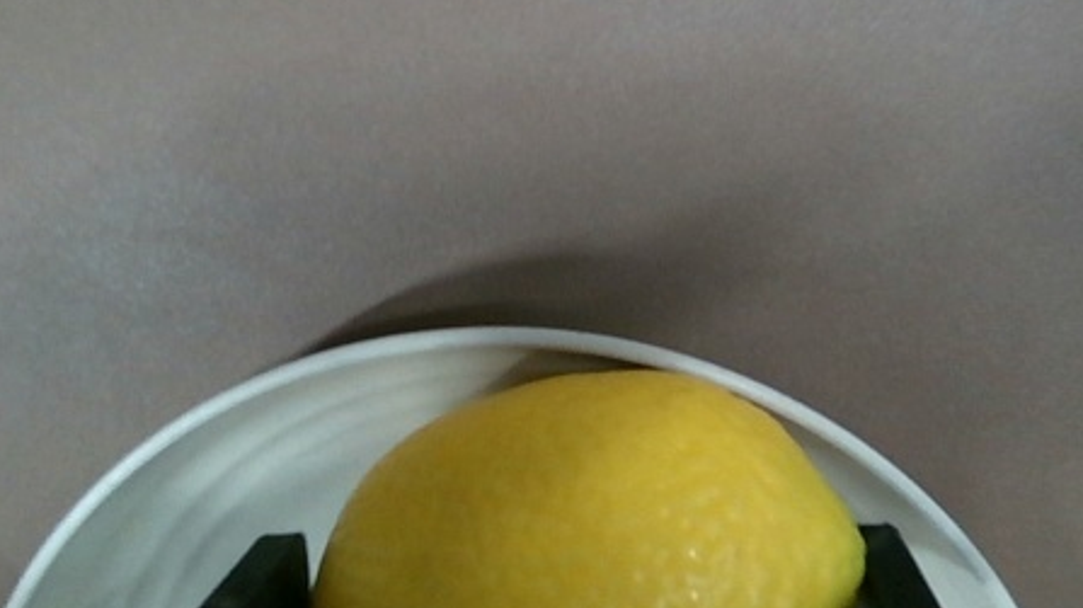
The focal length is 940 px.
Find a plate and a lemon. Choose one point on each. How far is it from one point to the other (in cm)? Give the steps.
Plate: pixel (267, 459), depth ≈ 16.0 cm
Lemon: pixel (592, 580), depth ≈ 11.7 cm
Offset across the image ≈ 5.8 cm
Depth offset = 16.0 − 11.7 = 4.3 cm
Straight-line distance = √(offset across the image² + depth offset²) = √(5.8² + 4.3²) = 7.2 cm
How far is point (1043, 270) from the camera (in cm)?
16.4
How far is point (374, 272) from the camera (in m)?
0.169
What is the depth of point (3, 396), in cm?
17.6
